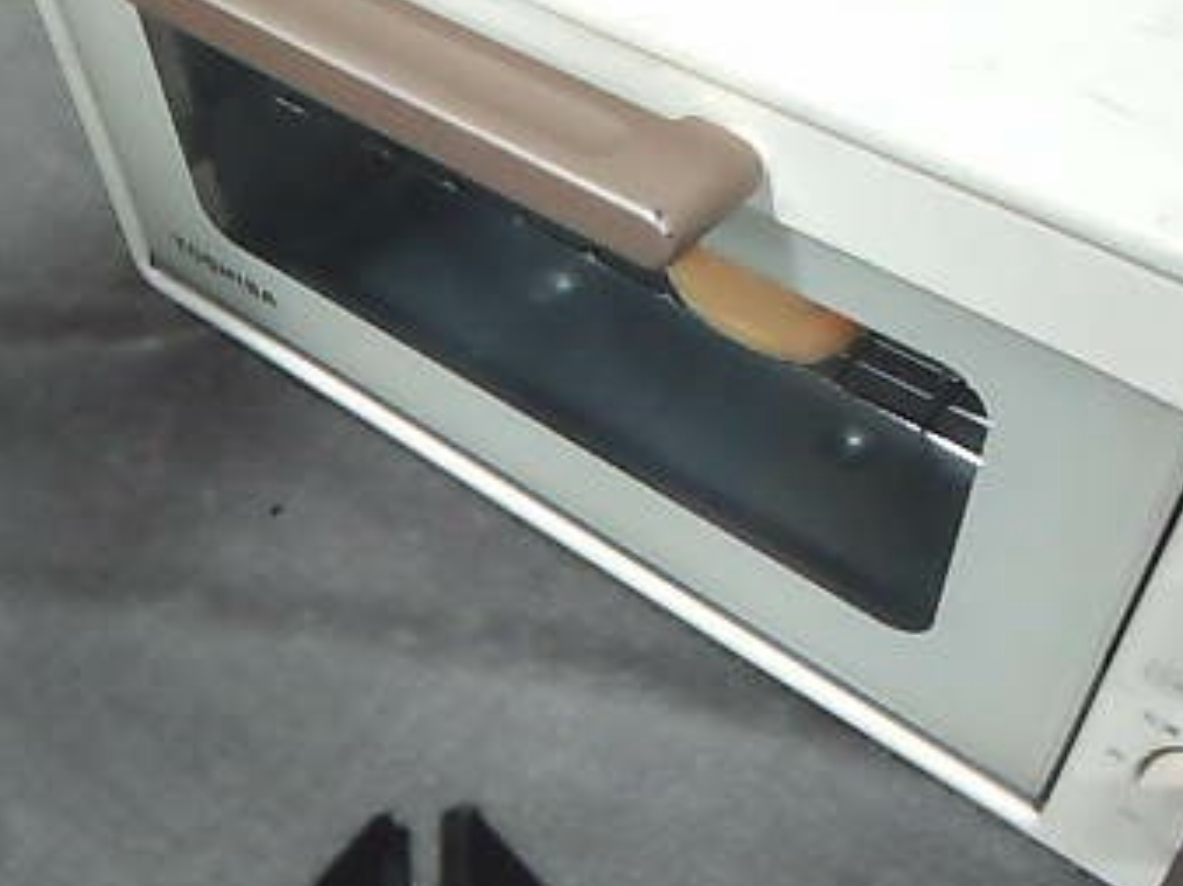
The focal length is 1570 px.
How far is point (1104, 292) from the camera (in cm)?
23.8
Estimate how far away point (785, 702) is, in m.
0.415
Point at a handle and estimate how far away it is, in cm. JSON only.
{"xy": [624, 176], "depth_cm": 26.2}
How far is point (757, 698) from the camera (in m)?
0.416
